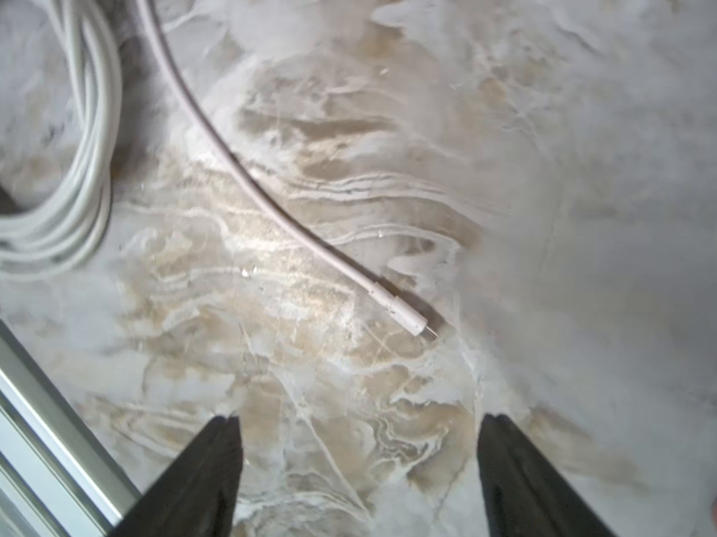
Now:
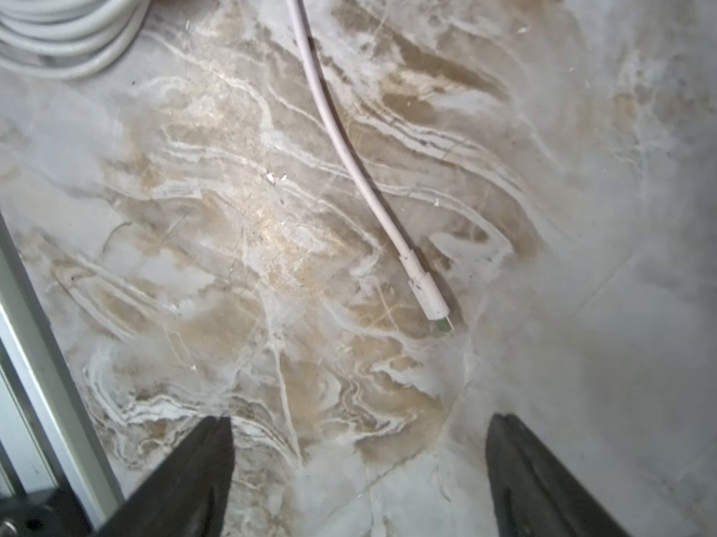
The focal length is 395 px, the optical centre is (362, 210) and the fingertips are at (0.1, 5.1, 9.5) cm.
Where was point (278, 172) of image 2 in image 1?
[249, 266]
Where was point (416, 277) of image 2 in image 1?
[387, 304]
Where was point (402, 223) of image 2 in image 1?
[360, 264]
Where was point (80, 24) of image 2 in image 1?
[66, 223]
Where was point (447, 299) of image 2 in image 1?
[423, 311]
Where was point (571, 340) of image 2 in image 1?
[547, 300]
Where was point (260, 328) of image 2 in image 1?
[286, 403]
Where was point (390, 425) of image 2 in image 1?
[429, 446]
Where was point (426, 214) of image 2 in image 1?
[376, 247]
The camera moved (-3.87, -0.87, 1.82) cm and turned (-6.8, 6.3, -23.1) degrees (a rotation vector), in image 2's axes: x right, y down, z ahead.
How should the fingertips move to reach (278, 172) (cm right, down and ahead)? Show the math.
In image 1: (249, 266)
Lens distortion: small
With the camera's turn undone = (249, 266) rotated by (6.8, -6.3, 23.1) degrees = (198, 162)
Parallax in x = 198 - 278 = -80 px
Pixels from centre = 198 - 362 = -164 px
Depth = (focal length * move right - pixels from centre * move ahead) / parallax = (395 * (-3.87) - (-164) * 1.82) / (-80) = (-1528.65 - (-298.48)) / (-80) = -1230.17 / (-80) = 15.4 cm
Right of the camera = (x - centre x) * depth / focal length = (278 - 362) * 15.4 / 395 = -3.3 cm
Down from the camera = (y - centre y) * depth / focal length = (172 - 210) * 15.4 / 395 = -1.5 cm
From the fingertips = (right, down, depth) - fingertips = (-3.3, -1.5, 15.4) - (0.1, 5.1, 9.5) = (-3.4, -6.6, 5.9) cm
Between the fingers? no
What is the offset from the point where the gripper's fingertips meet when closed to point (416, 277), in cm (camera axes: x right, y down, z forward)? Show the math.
In image 1: (387, 304)
Lens distortion: small
With the camera's turn undone = (387, 304) rotated by (6.8, -6.3, 23.1) degrees = (316, 251)
Parallax in x = 316 - 416 = -100 px
Pixels from centre = 316 - 362 = -46 px
Depth = (focal length * move right - pixels from centre * move ahead) / parallax = (395 * (-3.87) - (-46) * 1.82) / (-100) = (-1528.65 - (-83.72)) / (-100) = -1444.93 / (-100) = 14.4 cm
Right of the camera: about 2.0 cm
Down from the camera: about 2.3 cm
From the fingertips = (right, down, depth) - fingertips = (2.0, 2.3, 14.4) - (0.1, 5.1, 9.5) = (1.9, -2.8, 4.9) cm
Between the fingers? no
